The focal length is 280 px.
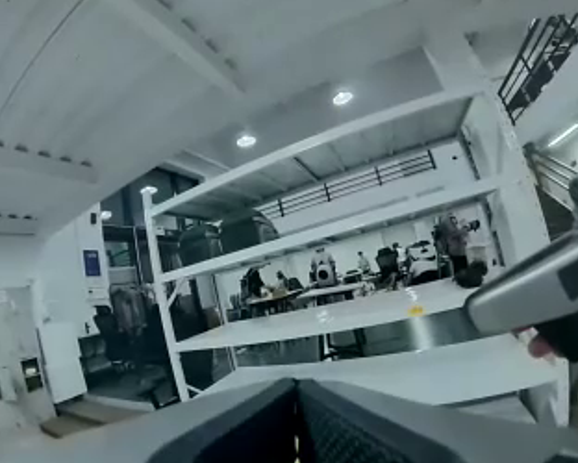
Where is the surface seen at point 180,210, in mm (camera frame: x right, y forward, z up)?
(-704, 1748, 143)

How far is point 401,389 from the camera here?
115.4 centimetres

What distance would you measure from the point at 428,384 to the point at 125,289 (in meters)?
4.840

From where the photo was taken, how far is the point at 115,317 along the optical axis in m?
3.989

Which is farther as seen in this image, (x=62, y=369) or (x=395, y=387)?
(x=62, y=369)

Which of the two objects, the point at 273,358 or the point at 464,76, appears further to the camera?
the point at 273,358

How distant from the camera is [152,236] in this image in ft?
5.295

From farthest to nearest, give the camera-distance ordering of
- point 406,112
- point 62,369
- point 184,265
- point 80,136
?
point 62,369 > point 80,136 > point 184,265 > point 406,112

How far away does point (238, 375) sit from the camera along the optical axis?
5.968 feet

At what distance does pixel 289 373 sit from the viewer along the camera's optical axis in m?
1.695

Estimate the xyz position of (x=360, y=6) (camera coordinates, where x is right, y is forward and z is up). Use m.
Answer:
(0.489, 1.620, 1.560)

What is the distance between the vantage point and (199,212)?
1911 mm

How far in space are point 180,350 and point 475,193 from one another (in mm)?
1690

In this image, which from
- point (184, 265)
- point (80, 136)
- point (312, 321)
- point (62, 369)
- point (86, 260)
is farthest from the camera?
point (86, 260)

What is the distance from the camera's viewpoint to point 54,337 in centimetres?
287.9

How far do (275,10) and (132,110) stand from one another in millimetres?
1400

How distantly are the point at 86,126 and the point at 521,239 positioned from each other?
10.661ft

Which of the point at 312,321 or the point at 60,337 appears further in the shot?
the point at 60,337

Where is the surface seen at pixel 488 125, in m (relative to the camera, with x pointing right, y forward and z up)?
(1.067, 1.279, 0.584)

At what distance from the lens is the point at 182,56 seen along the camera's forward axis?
1.496 metres

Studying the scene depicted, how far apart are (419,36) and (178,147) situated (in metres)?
2.151

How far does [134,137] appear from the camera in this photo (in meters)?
2.451

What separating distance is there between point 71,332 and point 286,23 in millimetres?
4338
